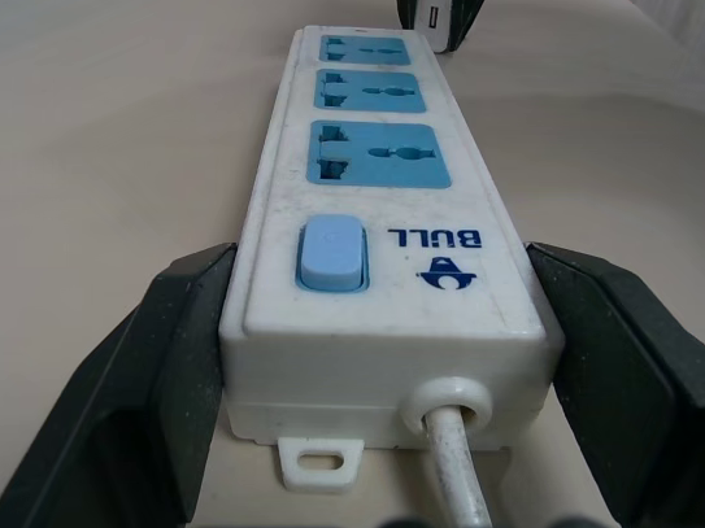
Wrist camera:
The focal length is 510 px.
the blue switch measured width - 1.2cm
